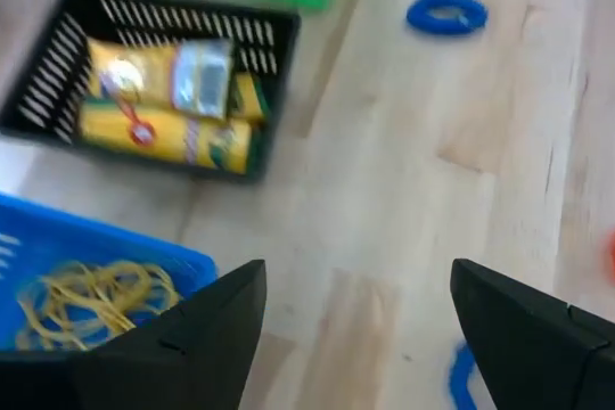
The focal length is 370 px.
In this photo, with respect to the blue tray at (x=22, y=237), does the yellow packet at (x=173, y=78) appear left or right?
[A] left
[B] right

[B]

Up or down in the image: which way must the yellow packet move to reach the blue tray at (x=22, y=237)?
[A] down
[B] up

[A]

